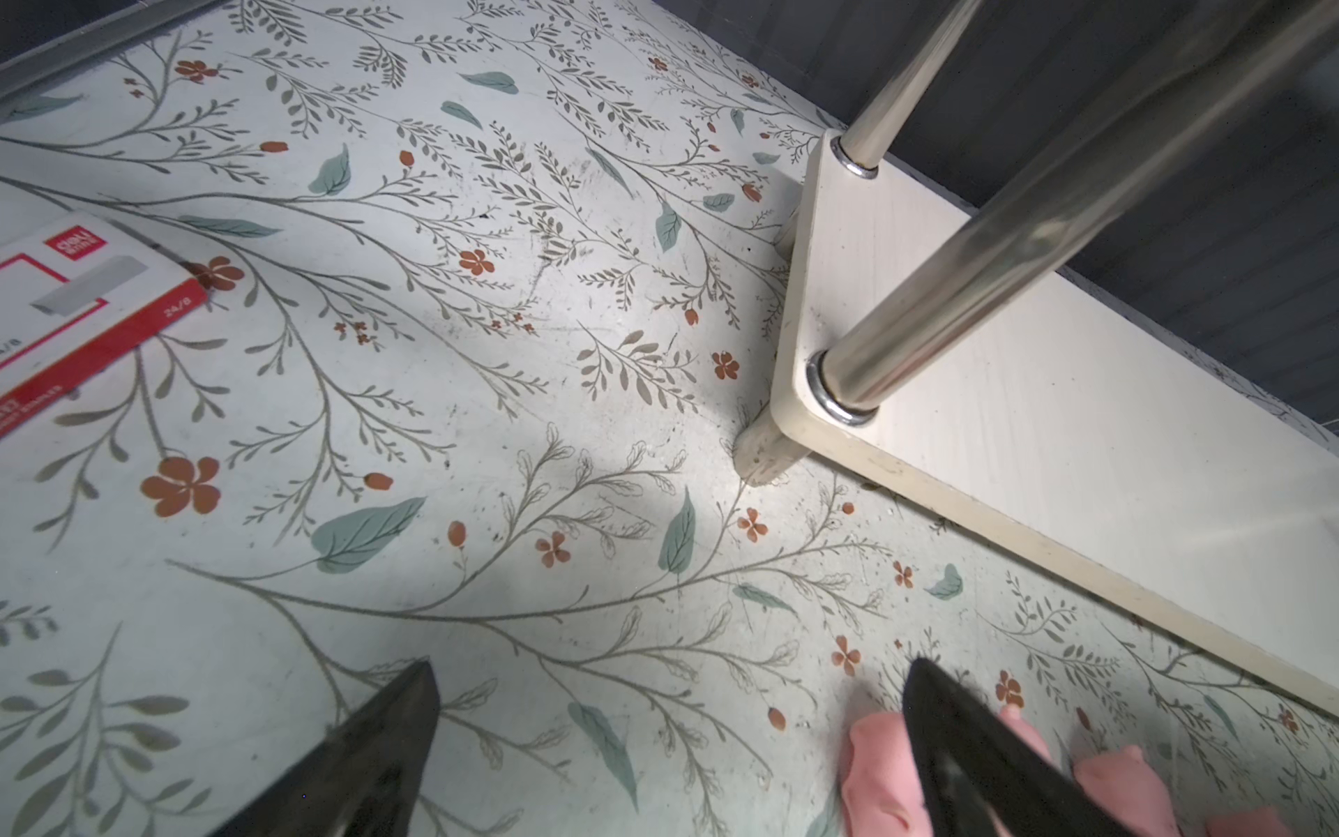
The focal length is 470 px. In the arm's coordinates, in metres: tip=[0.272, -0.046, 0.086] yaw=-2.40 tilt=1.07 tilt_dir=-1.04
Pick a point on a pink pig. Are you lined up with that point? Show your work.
Pink pig: pixel (1113, 777)
Going straight down, the gripper lands at: (583, 709)
Error right in the image: about 0.227 m
Error up in the image: about -0.023 m
Image right, in the arm's axes = (cos(yaw), sin(yaw)) = (cos(-2.40), sin(-2.40)) = (-0.737, -0.675)
Image up, in the arm's axes = (-sin(yaw), cos(yaw)) = (0.675, -0.737)
Move = error right * image right + error up * image up = 0.227 * (-0.737, -0.675) + (-0.023) * (0.675, -0.737) = (-0.183, -0.136) m
Target = tip + move = (0.272, -0.046) + (-0.183, -0.136) = (0.089, -0.182) m
Distance to move = sqrt((-0.183)^2 + (-0.136)^2) = 0.228 m
Lined up (within 0.02 m)? 0.228 >= 0.02, so no
